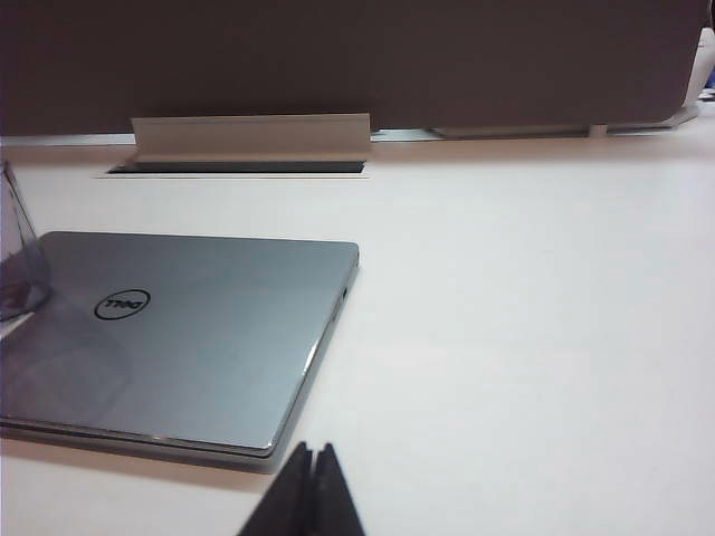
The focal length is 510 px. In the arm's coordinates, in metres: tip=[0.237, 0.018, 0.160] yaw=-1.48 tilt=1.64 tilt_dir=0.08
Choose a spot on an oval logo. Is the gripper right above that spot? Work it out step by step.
Oval logo: pixel (123, 304)
Spot straight below the gripper: below the image
Error right in the image ~ -0.187 m
Error up in the image ~ 0.262 m
Image right, in the arm's axes = (cos(yaw), sin(yaw)) = (cos(-1.48), sin(-1.48)) = (0.091, -0.996)
Image up, in the arm's axes = (-sin(yaw), cos(yaw)) = (0.996, 0.091)
Move = error right * image right + error up * image up = -0.187 * (0.091, -0.996) + 0.262 * (0.996, 0.091) = (0.244, 0.210) m
New position = tip + move = (0.237, 0.018) + (0.244, 0.210) = (0.481, 0.228) m
Length of the move = sqrt(0.244**2 + 0.210**2) = 0.322 m
Lined up (within 0.02 m)? 0.322 >= 0.02, so no
